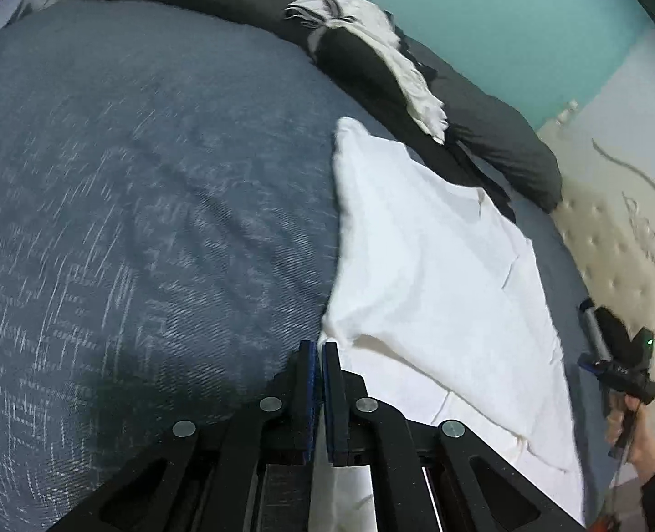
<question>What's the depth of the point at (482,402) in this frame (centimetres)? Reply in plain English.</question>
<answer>Approximately 16.4 cm.</answer>
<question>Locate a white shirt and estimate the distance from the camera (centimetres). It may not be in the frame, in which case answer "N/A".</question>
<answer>(429,259), 21.4 cm</answer>
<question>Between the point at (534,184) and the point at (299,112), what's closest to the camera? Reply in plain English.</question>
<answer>It's the point at (299,112).</answer>
